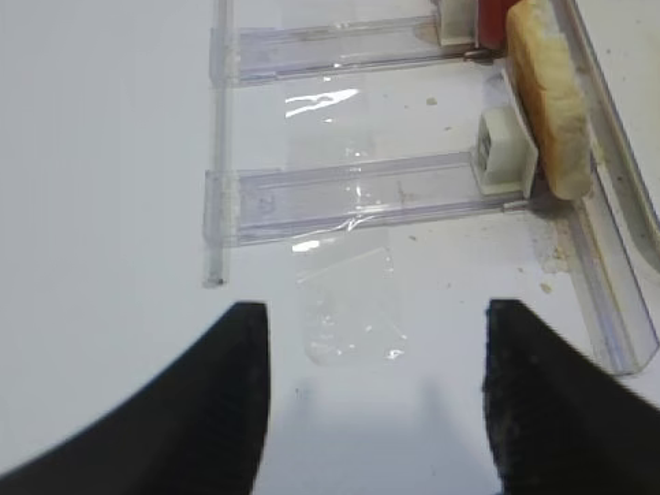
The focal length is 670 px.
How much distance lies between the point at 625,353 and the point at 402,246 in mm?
105

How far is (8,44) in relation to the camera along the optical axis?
1.313 feet

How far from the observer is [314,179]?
1.097 feet

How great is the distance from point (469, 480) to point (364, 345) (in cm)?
6.7

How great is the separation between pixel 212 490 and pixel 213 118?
29.3 cm

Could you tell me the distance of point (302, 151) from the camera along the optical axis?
1.128ft

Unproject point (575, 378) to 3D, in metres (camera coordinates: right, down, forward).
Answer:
(0.032, 0.017, 0.087)

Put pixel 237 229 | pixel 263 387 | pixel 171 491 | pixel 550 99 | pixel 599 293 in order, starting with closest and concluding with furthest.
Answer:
pixel 171 491 < pixel 263 387 < pixel 550 99 < pixel 599 293 < pixel 237 229

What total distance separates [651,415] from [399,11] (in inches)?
13.65

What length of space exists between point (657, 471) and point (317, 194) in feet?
0.889

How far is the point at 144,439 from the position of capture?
0.077 meters

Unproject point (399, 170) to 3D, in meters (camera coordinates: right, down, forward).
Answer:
(0.035, -0.039, 0.332)

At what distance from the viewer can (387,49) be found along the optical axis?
0.373 m

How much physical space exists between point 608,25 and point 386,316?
21.7 centimetres

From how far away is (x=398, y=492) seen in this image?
26.2cm

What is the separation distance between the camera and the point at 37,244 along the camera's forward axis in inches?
13.00

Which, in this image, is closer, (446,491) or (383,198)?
(446,491)

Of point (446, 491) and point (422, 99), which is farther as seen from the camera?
point (422, 99)

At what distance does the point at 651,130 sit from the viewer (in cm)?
32.8

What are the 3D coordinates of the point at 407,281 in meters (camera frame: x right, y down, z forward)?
(0.035, 0.015, 0.303)

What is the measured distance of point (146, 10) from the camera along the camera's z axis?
40.6 centimetres

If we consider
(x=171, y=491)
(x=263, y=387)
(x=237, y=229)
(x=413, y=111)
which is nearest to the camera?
(x=171, y=491)

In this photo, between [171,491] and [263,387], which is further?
[263,387]
